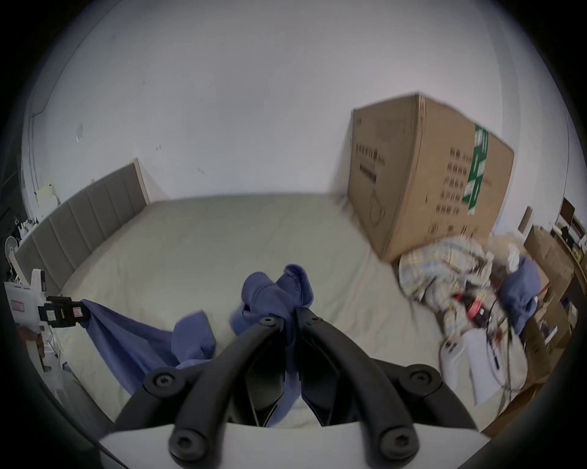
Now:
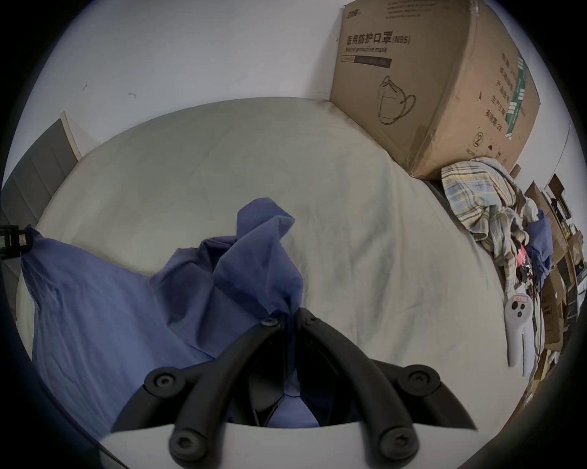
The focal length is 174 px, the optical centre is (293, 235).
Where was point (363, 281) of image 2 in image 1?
[326, 313]
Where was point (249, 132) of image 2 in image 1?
[288, 233]
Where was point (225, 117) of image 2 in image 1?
[273, 215]
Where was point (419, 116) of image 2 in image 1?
[386, 223]
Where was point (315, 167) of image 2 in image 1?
[319, 261]
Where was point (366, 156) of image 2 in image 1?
[352, 251]
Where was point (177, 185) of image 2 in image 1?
[251, 263]
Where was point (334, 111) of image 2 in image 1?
[346, 208]
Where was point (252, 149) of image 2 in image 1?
[289, 247]
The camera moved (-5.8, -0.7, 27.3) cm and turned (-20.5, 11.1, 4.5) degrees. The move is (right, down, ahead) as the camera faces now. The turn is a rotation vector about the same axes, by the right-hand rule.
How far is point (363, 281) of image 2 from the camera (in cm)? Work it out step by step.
Same point in image 1: (326, 313)
Lens distortion: too large to triangulate
Estimated depth ≈ 15.0 cm
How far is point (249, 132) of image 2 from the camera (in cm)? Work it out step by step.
Same point in image 1: (288, 233)
Lens distortion: too large to triangulate
Estimated depth ≈ 31.7 cm
